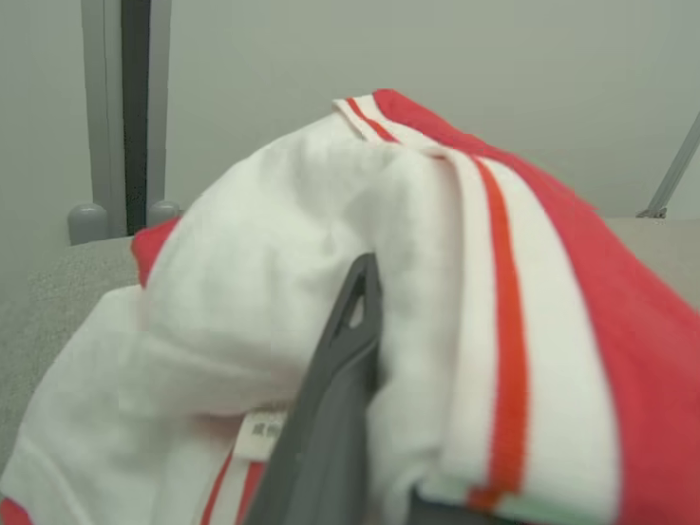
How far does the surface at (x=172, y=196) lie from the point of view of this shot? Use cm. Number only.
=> 57.1
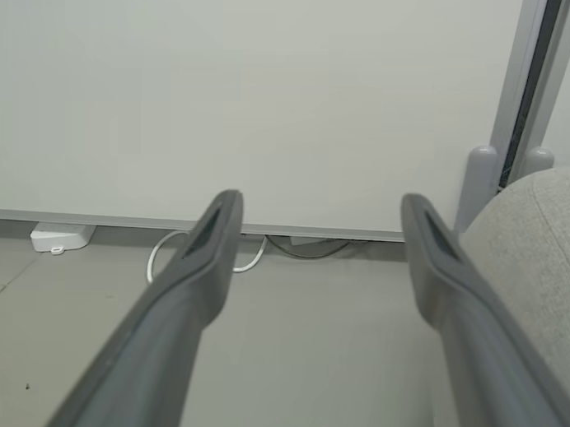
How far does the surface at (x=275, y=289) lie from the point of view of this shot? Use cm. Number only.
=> 68.6
